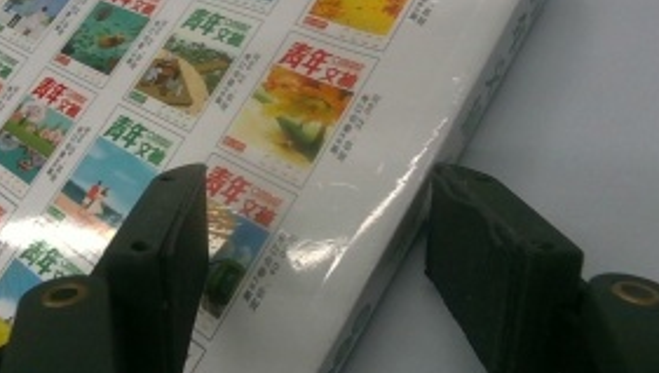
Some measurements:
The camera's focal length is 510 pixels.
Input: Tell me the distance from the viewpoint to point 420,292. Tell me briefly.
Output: Roughly 11.0 centimeters.
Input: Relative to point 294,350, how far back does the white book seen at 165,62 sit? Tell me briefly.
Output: 3.1 centimeters more distance.
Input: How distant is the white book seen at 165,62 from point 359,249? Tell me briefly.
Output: About 6.6 centimeters apart.
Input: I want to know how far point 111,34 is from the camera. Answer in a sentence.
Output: Its depth is about 12.8 centimeters.
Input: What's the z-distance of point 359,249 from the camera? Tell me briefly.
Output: Around 8.9 centimeters.
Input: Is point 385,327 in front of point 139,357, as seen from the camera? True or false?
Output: False
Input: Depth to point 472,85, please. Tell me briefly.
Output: Looks like 9.3 centimeters.
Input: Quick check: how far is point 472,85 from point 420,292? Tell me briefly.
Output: Straight line: 4.4 centimeters.
